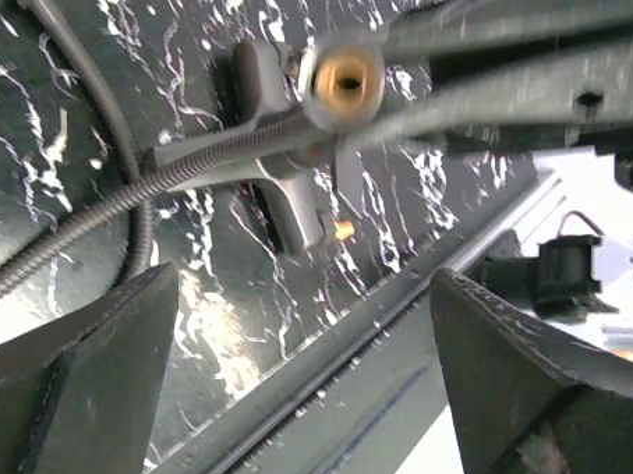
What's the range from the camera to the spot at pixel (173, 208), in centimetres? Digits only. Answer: 38.6
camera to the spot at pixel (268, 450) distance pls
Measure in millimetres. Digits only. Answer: 424
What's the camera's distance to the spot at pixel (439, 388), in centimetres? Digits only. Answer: 58.1
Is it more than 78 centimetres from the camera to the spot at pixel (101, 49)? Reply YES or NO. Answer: NO.
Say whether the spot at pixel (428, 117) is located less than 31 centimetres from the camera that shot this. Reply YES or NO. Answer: YES.
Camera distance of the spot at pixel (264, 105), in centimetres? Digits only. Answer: 40.9
